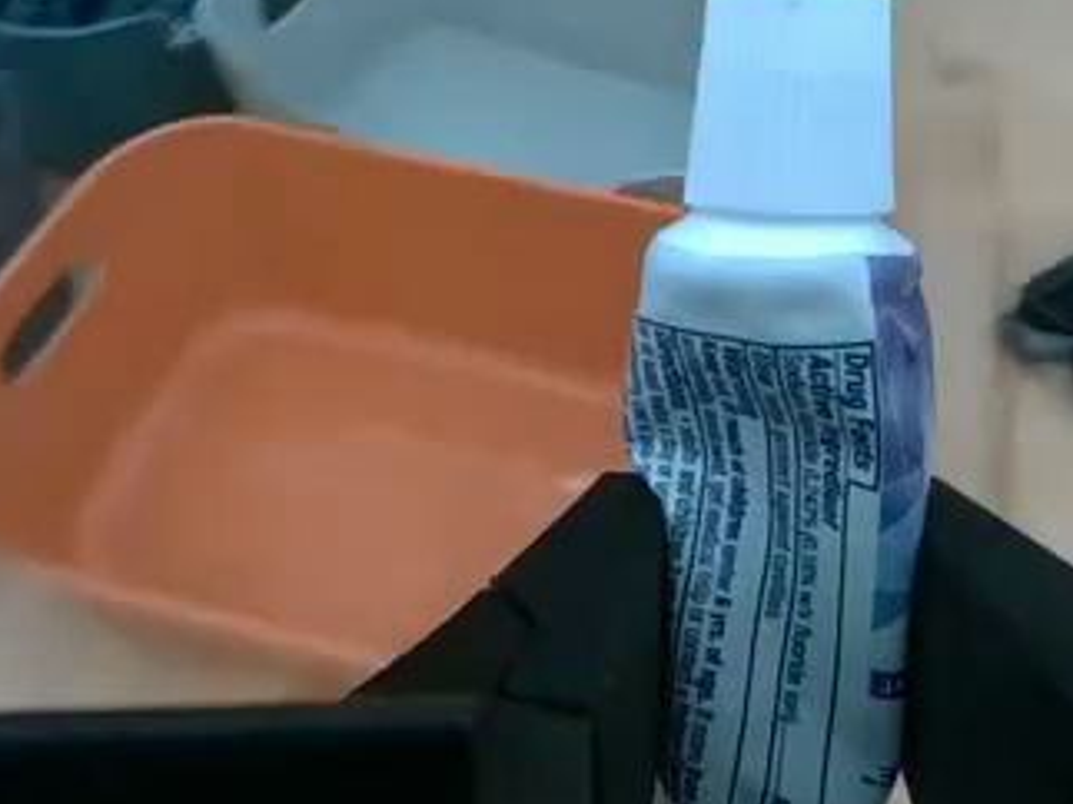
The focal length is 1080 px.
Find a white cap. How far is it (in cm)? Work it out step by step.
Position in the image: (795, 91)
Opposite edges: (699, 99), (891, 99)
Apparent span = 891 - 699 = 192 px
Actual span ~ 1.7 cm
Depth = focal length * actual span / apparent span = 1080 * 1.7 / 192 = 9.6 cm
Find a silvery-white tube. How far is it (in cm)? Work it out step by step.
Position in the image: (779, 363)
Opposite edges: (629, 438), (928, 438)
Apparent span = 928 - 629 = 299 px
Actual span ~ 2.6 cm
Depth = focal length * actual span / apparent span = 1080 * 2.6 / 299 = 9.4 cm
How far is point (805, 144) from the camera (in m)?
0.09
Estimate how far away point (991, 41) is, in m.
0.52
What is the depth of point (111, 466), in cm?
33.6
